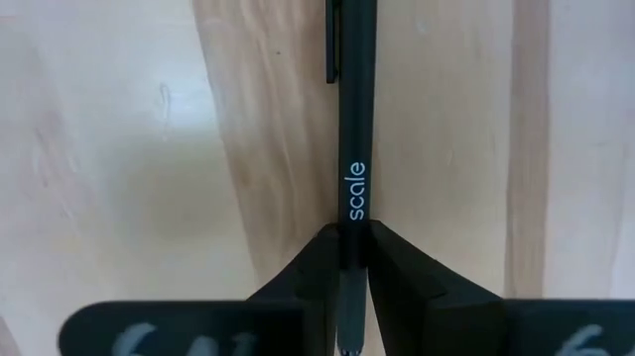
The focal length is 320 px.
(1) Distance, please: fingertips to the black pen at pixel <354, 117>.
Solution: Around 4.3 cm.
